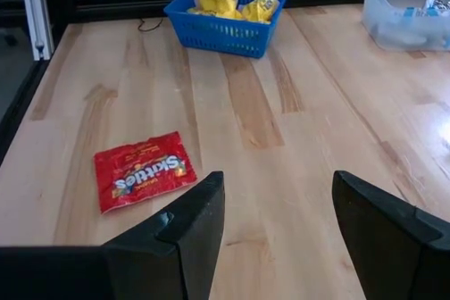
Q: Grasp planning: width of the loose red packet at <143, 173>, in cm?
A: Approximately 8.3cm.
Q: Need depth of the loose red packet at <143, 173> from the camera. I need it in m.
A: Approximately 0.264m.
